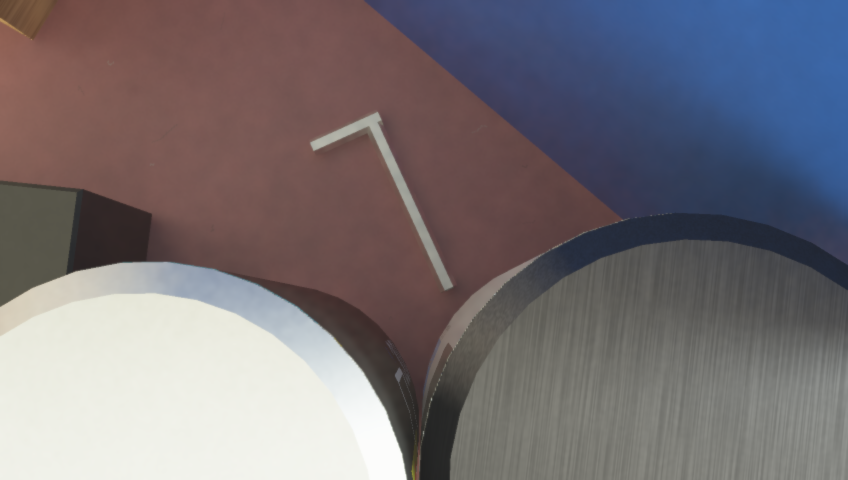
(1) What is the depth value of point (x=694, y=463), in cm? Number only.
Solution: 12.9
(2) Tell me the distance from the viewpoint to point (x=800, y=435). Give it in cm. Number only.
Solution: 12.9
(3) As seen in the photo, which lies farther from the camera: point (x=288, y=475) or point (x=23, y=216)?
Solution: point (x=23, y=216)
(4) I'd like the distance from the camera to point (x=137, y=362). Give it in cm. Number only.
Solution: 11.8
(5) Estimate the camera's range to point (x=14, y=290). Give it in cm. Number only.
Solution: 19.1
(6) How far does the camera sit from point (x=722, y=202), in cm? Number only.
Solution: 17.3
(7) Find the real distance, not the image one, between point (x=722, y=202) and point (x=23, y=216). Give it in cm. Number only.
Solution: 13.2
